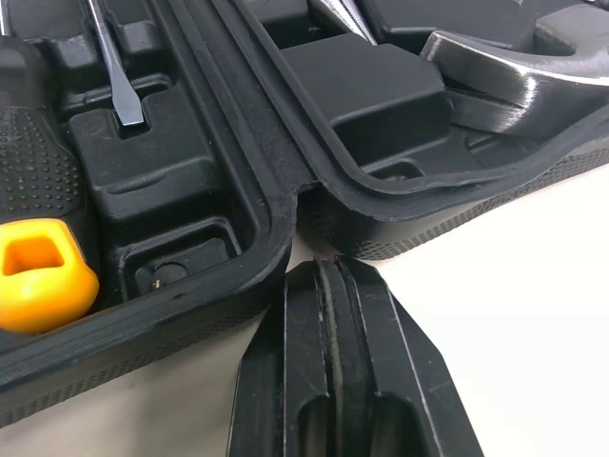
<question>Compute the depth of the spot at x=525, y=274 in camera coordinates. Give it in millimeters. Number only.</question>
<answer>106</answer>
<question>depth from camera for the spot at x=297, y=56
Give it in millimeters. Number only.</question>
<answer>106</answer>
<question>Tell me the distance between the spot at x=436, y=42 and the spot at x=398, y=251. Give it in millimeters. Number only.</question>
<answer>62</answer>
